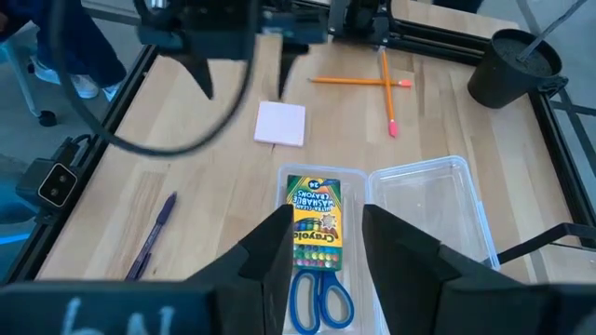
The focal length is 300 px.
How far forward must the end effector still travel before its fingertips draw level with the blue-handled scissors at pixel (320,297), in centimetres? Along where the gripper points, the separation between its tips and the blue-handled scissors at pixel (320,297) is 19 centimeters.
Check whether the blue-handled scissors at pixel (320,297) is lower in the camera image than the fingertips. Yes.
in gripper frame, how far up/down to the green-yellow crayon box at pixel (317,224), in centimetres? The up/down move of the end effector in its own frame that lines it up with the green-yellow crayon box at pixel (317,224) is 14 centimeters down.
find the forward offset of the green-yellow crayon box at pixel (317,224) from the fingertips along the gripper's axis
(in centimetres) Only counting the approach direction, the green-yellow crayon box at pixel (317,224) is forward of the fingertip plane by 23 centimeters.
